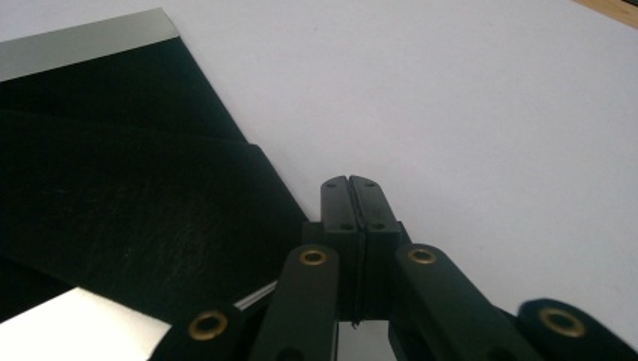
The distance between the lens and the surface at (352,185) is 9.6 cm.
The image puts the surface at (599,154) at a depth of 15.1 cm.
In this photo, of the surface at (295,322) and the surface at (103,199), the one closer to the camera is the surface at (295,322).
Of the surface at (62,274) and the surface at (279,54), the camera is farther from the surface at (279,54).
